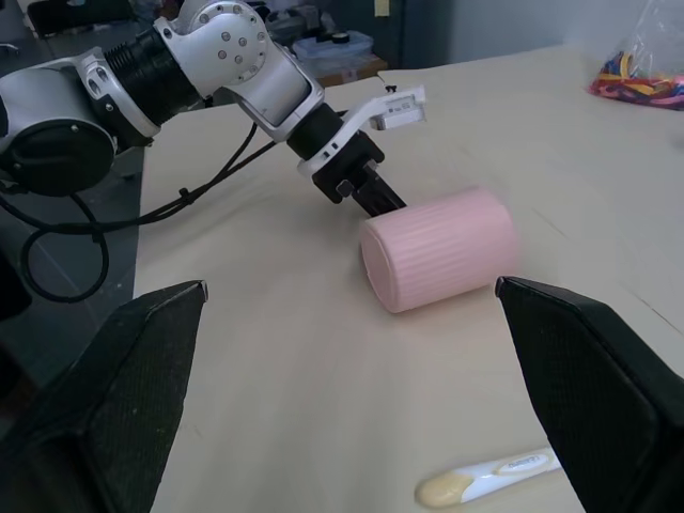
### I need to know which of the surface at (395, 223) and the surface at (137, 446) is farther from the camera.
The surface at (395, 223).

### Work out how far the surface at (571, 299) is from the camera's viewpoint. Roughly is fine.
Roughly 8 cm.

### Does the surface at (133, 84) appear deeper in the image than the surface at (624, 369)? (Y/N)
Y.

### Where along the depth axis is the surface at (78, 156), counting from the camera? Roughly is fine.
Roughly 28 cm.

